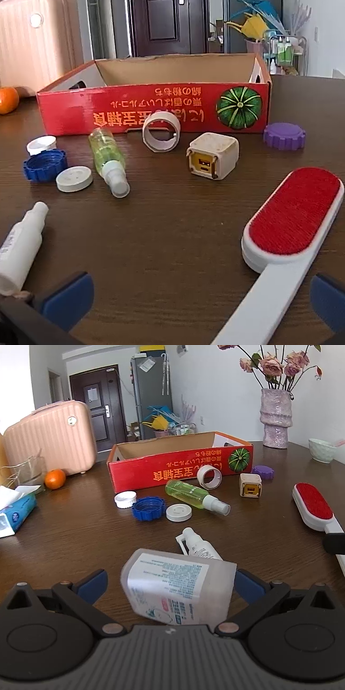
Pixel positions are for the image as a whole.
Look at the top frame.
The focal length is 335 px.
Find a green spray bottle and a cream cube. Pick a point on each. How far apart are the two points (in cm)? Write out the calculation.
Green spray bottle: at (106, 151), depth ~ 34.3 cm
Cream cube: at (214, 156), depth ~ 32.7 cm
Offset across the image ~ 11.4 cm
Depth offset = 34.3 - 32.7 = 1.6 cm
Straight-line distance = sqrt(offset across the image**2 + depth offset**2) = sqrt(11.4**2 + 1.6**2) = 11.5 cm
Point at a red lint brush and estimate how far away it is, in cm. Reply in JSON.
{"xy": [294, 218], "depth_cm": 24.3}
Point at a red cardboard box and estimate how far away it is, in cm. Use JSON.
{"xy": [157, 106], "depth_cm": 42.3}
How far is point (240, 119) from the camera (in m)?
0.42
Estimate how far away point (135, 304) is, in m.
0.21
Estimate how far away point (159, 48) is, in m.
4.59
